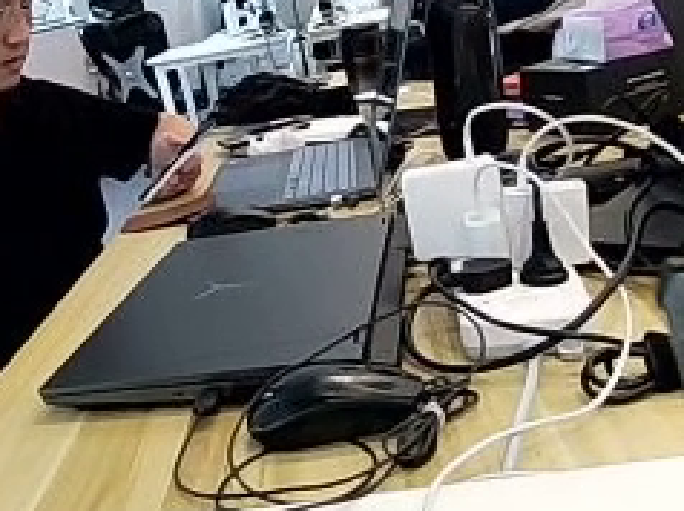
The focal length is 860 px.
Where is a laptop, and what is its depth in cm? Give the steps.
Location: (182, 320)
Endpoints: (85, 342), (402, 288)
Apparent span = sqrt((402 - 85)^2 + (342 - 288)^2) = 322 px
Physical span ≈ 26.6 cm
Depth = focal length * physical span / apparent span = 860 * 26.6 / 322 = 71.0 cm
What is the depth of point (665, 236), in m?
0.696
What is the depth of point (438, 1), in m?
1.124
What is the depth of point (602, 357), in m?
0.537
